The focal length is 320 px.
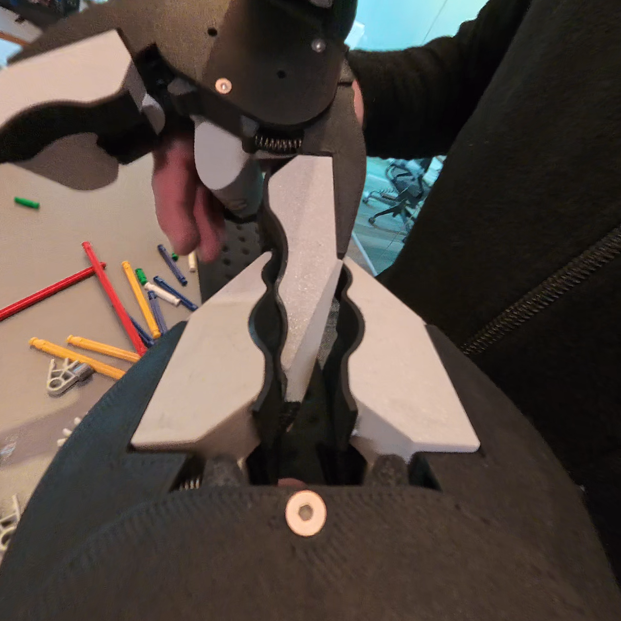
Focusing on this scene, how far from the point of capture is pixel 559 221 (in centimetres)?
15.8

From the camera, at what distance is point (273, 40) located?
0.117 meters

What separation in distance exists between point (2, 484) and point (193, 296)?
17.8 cm

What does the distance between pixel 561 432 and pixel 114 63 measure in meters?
0.233

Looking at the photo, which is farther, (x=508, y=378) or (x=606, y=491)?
(x=508, y=378)

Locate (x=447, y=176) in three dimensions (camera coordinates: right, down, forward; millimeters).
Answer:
(102, -101, 233)

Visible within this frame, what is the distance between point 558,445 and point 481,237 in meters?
0.116

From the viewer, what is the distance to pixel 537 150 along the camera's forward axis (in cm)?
17.2

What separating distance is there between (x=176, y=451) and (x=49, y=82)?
0.131m

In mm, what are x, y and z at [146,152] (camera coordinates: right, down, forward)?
(-77, -75, 145)

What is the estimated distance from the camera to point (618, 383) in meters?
0.131

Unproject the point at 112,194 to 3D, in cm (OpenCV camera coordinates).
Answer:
(-22.1, -13.1, 34.8)

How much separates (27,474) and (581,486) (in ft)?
0.892

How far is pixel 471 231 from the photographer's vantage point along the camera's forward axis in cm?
20.3

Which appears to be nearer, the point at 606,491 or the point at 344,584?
the point at 344,584

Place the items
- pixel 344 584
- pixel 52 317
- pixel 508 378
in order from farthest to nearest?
pixel 52 317, pixel 508 378, pixel 344 584

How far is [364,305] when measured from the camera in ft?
0.331

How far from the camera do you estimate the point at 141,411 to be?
7.0cm

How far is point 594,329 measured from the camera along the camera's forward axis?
14.0 cm

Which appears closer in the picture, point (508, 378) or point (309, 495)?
point (309, 495)

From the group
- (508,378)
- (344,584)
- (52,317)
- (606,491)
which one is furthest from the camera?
(52,317)

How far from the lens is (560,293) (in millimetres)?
151

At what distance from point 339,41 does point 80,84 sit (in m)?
0.099
